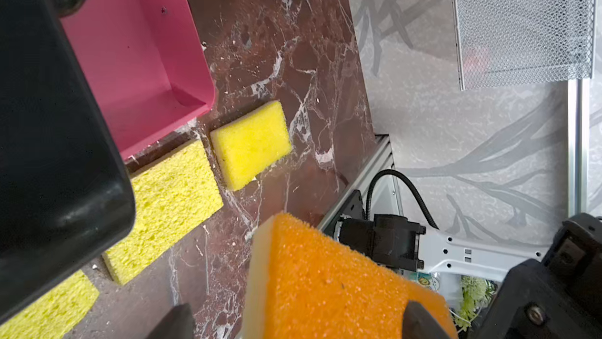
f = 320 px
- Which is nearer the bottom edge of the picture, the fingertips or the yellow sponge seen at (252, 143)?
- the fingertips
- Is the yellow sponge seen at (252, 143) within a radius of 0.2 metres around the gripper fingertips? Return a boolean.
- false
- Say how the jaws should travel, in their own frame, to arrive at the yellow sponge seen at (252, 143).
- left by 0.054 metres; down by 0.097 metres; forward by 0.288 metres
